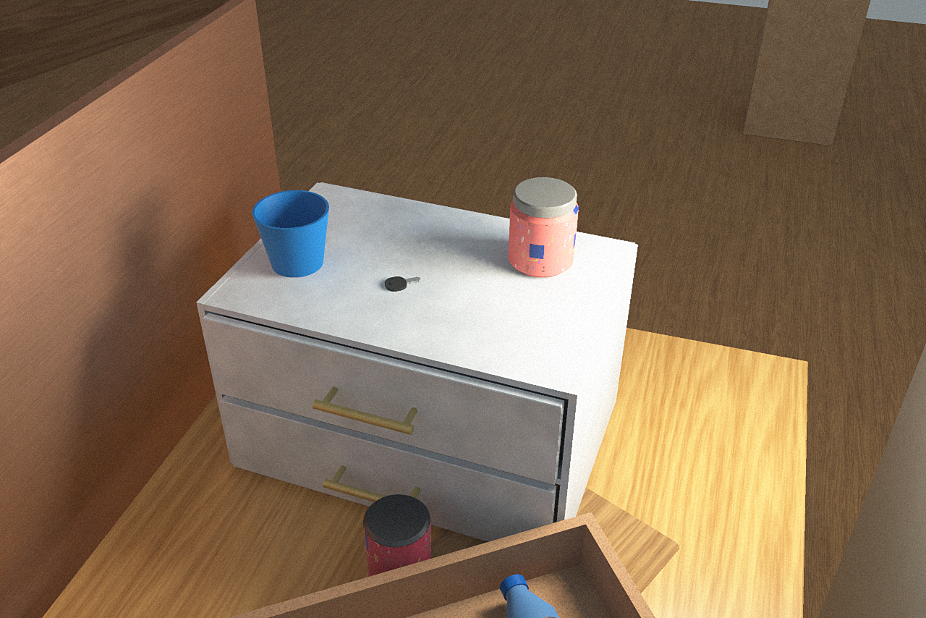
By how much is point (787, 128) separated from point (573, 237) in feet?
9.04

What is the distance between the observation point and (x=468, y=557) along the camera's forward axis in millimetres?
1017

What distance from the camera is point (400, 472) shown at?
3.600 ft

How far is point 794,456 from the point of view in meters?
1.24

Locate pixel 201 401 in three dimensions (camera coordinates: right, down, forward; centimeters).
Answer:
(-39.8, 14.0, 140.5)

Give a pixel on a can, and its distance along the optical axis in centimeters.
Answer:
[396, 533], 99.9 centimeters

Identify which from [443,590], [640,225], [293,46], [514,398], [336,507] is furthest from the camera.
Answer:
[293,46]

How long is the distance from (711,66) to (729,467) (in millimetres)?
3295

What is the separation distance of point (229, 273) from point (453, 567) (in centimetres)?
43.7

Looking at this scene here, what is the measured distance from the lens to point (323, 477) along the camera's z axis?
115.7 cm

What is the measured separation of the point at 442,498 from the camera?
3.601 ft

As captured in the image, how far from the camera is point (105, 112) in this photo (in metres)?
1.07

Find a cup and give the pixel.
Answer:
(294, 243)

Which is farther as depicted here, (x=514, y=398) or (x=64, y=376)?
(x=64, y=376)

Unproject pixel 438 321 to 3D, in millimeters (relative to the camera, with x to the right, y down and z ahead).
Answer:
(-28, 14, 1043)

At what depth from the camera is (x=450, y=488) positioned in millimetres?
1083

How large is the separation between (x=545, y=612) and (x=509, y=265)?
0.41 meters

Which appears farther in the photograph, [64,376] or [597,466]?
[597,466]

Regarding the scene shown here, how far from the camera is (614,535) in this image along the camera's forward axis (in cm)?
113.6
